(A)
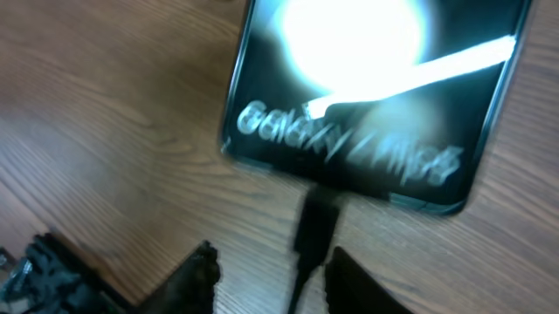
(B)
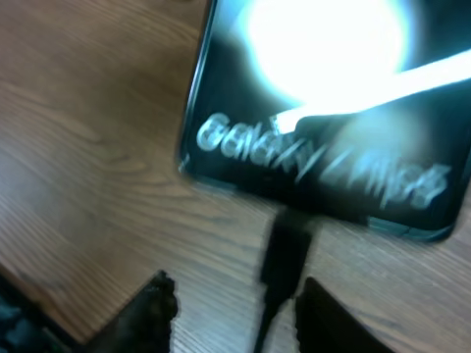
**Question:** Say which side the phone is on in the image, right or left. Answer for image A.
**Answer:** Right.

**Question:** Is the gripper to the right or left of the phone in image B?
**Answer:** Left.

